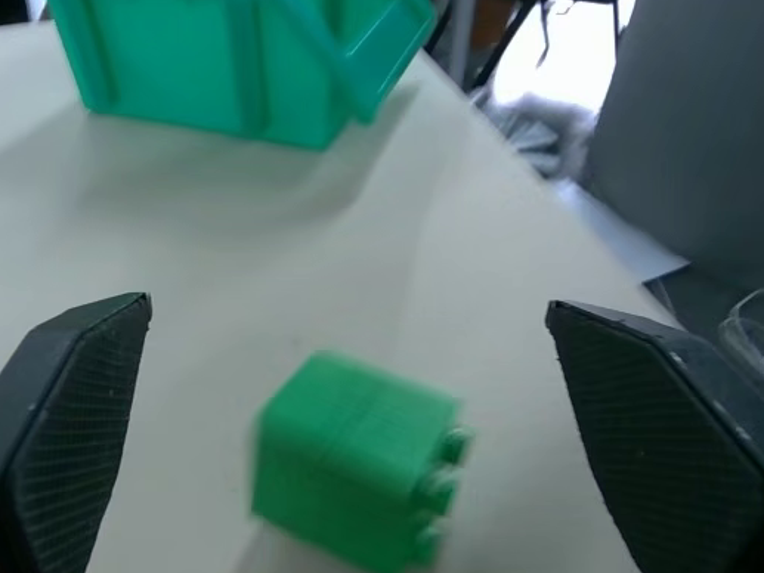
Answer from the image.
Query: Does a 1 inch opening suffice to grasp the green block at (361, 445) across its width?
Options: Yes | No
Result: No
